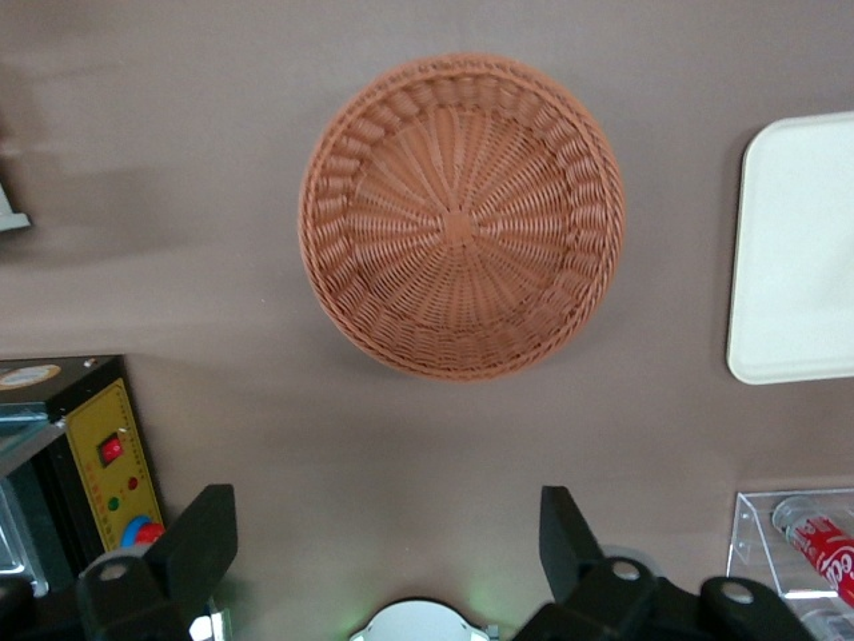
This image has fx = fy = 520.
**Along the hand's own axes, what displacement gets it to the reddish-brown wicker basket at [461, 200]? I need it in centimetres. Answer in a sentence.**
Relative to the gripper's fingertips, the reddish-brown wicker basket is positioned 4.3 cm right, 11.6 cm up and 35.8 cm forward.

